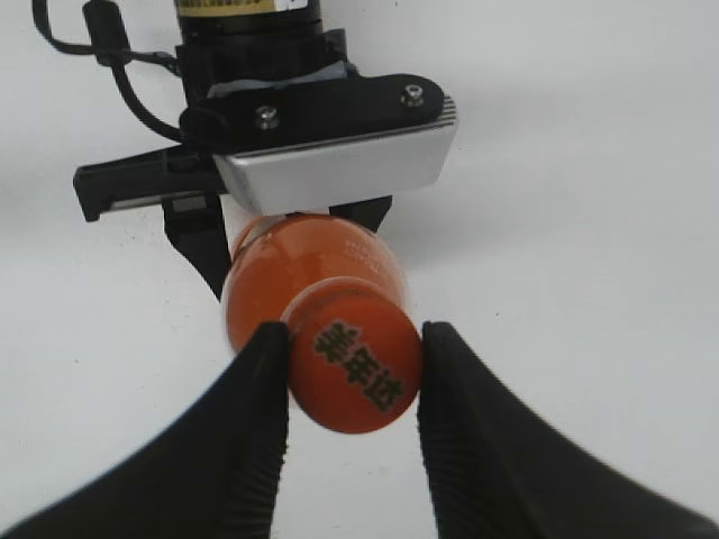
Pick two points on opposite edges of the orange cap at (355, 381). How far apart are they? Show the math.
True span ≈ 3.0 cm
Opposite edges: (355, 288), (355, 432)
Span in the image = 432 - 288 = 144 px
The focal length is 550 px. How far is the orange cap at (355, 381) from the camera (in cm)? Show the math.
Distance from the camera = focal length × true span / span in the image = 550 × 3.0 / 144 = 11.5 cm
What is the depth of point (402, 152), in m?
0.166
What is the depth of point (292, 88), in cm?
16.7
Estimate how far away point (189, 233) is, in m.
0.238
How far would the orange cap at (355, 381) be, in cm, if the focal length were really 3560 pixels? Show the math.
Distance from the camera = focal length × true span / span in the image = 3560 × 3.0 / 144 = 74.2 cm
